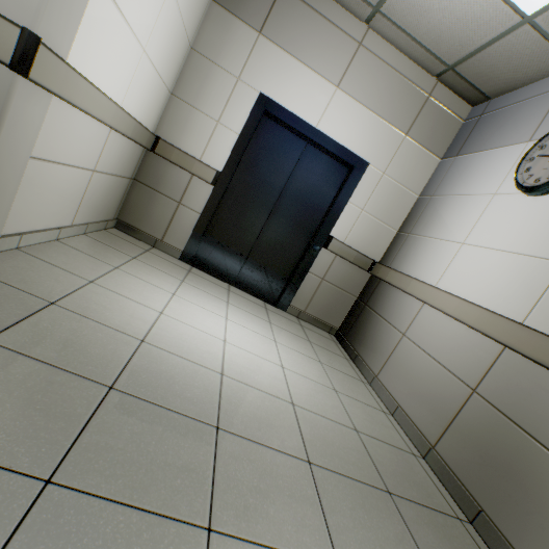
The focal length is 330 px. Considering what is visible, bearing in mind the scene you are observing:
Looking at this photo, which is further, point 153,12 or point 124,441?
point 153,12

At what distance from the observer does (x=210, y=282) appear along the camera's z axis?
12.6ft

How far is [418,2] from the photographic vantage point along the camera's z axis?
3.14 m

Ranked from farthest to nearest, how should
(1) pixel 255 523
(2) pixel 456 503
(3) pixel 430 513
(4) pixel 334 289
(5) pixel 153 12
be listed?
(4) pixel 334 289
(5) pixel 153 12
(2) pixel 456 503
(3) pixel 430 513
(1) pixel 255 523

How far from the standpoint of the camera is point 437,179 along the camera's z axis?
13.3 feet

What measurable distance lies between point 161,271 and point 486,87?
3.95m

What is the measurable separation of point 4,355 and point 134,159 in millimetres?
2782

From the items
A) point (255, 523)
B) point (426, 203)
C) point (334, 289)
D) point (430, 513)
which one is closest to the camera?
point (255, 523)

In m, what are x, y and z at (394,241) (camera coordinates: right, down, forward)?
(1.54, -0.41, 4.26)

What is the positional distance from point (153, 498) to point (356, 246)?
3741 millimetres

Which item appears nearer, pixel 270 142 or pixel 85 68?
pixel 85 68

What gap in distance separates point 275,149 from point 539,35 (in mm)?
2536

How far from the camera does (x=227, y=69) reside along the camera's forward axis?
3739mm

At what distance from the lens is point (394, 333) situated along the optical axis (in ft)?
10.9

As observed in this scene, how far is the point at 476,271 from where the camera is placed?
2735mm

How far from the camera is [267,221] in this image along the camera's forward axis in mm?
4236

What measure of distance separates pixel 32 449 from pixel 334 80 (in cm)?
421

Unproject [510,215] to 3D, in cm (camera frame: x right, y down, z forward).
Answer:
(192, -47, 271)

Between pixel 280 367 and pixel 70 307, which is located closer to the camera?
pixel 70 307

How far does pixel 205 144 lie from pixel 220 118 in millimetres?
330

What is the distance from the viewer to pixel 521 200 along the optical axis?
2680 mm

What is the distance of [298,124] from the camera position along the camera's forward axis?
3.90 metres

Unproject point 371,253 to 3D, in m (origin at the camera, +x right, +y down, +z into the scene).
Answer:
(1.27, -0.27, 4.35)
